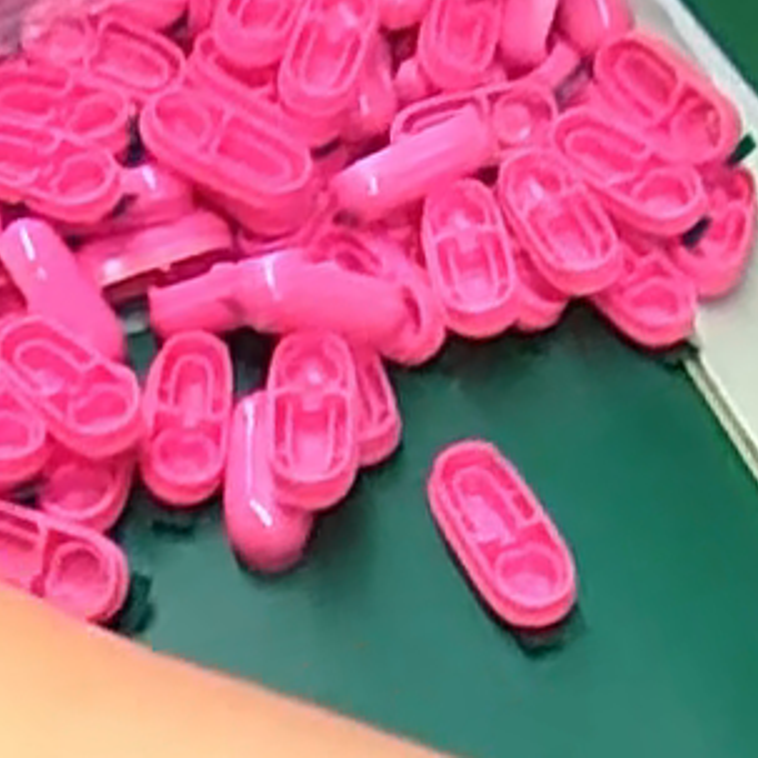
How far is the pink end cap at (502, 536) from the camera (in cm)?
28.3
